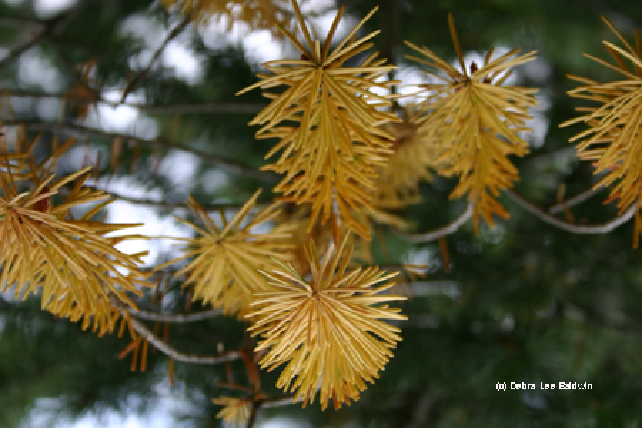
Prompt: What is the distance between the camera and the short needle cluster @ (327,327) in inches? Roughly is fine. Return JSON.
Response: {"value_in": 7}

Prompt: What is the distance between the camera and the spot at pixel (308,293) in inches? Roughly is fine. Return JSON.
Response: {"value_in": 7}

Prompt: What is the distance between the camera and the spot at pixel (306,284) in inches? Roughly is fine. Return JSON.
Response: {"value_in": 7}

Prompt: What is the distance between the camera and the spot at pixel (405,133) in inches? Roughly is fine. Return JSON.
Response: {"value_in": 10}

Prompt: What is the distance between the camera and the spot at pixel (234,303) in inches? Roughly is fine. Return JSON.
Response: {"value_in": 9}

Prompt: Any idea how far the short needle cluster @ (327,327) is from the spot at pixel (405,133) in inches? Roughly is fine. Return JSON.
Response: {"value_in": 4}

